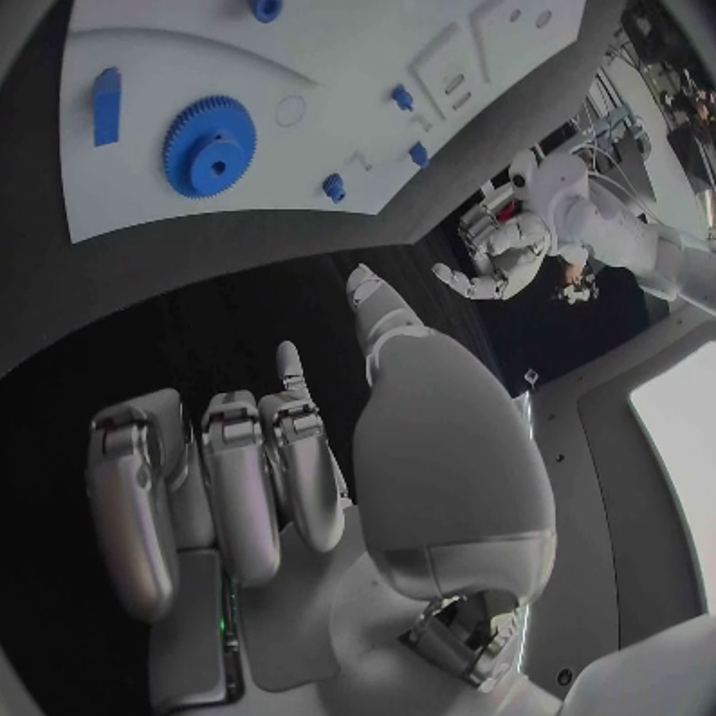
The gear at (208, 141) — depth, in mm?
99 mm
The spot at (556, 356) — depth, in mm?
2338 mm
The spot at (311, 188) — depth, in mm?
226 mm
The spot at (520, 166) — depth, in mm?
242 mm
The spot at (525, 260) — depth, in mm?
272 mm
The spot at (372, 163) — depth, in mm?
249 mm
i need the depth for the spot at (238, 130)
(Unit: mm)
110 mm
